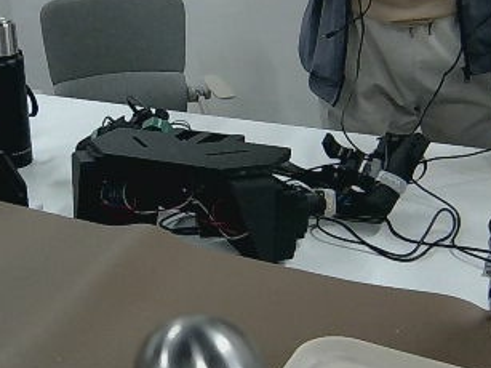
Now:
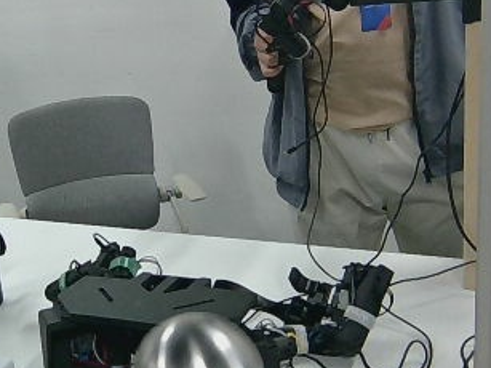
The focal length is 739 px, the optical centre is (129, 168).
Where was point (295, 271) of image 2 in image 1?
[329, 136]
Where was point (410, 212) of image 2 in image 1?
[444, 112]
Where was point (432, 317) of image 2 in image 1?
[462, 195]
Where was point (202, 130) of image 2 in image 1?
[235, 35]
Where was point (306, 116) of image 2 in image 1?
[347, 5]
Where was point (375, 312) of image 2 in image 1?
[407, 178]
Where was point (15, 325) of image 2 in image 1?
[45, 179]
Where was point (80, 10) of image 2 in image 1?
out of view
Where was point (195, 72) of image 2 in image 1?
out of view
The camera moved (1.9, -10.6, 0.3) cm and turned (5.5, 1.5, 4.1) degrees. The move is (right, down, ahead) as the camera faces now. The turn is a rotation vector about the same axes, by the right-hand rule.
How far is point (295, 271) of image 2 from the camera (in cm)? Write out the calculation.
In image 1: (329, 136)
Lens distortion: small
Corrected for the turn = (329, 136) rotated by (-5.5, -1.5, -4.1) degrees = (308, 193)
Disparity in y = 193 − 271 = -78 px
Pixels from centre = 193 − 168 = 25 px
Depth = (focal length × move down − pixels from centre × move ahead) ÷ disparity = (739 × (-10.6) − 25 × 0.3) ÷ (-78) = (-7833.4 − 7.5) ÷ (-78) = -7840.9 ÷ (-78) = 100.5 cm
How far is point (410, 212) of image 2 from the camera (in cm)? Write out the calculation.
In image 1: (444, 112)
Lens distortion: small
Corrected for the turn = (444, 112) rotated by (-5.5, -1.5, -4.1) degrees = (418, 162)
Disparity in y = 162 − 212 = -50 px
Pixels from centre = 162 − 168 = -6 px
Depth = (focal length × move down − pixels from centre × move ahead) ÷ disparity = (739 × (-10.6) − (-6) × 0.3) ÷ (-50) = (-7833.4 − (-1.8)) ÷ (-50) = -7831.6 ÷ (-50) = 156.6 cm
